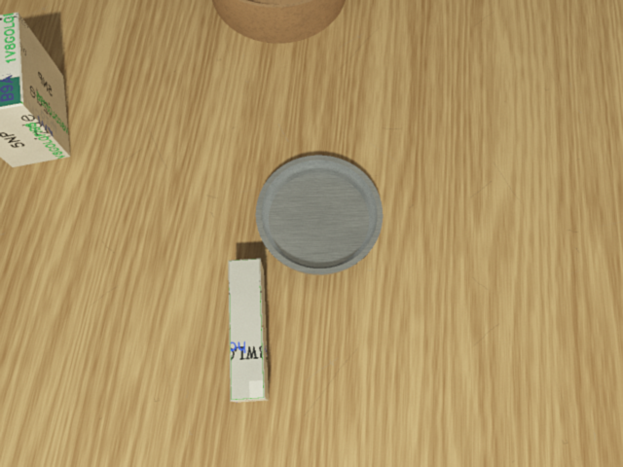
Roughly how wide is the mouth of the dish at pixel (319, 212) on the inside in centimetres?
~7.2 cm
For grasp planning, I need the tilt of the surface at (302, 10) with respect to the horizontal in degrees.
~88 degrees
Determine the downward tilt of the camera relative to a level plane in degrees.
~71 degrees
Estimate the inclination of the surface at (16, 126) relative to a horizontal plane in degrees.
~90 degrees
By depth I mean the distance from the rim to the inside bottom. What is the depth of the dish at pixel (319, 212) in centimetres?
~1.1 cm
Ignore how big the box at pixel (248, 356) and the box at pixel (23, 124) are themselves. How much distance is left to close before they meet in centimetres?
~13.7 cm
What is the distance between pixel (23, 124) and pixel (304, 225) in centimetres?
~17.5 cm
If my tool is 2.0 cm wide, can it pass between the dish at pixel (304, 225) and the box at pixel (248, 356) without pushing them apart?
no
